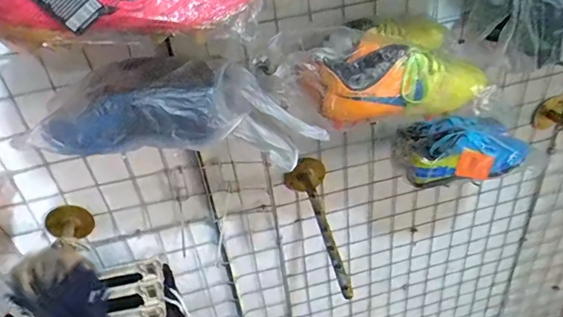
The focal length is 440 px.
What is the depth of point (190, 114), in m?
0.480
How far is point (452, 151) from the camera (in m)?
0.660
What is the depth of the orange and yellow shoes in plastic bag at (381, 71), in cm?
56.2
